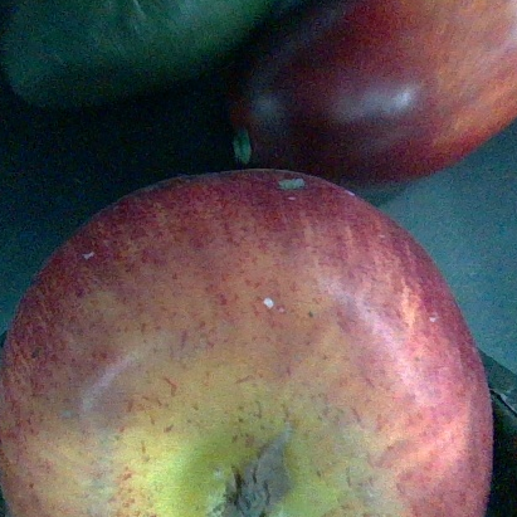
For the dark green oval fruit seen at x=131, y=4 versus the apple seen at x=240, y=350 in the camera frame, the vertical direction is up.
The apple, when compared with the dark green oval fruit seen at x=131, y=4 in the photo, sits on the right.
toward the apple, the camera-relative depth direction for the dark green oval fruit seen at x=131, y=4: closer
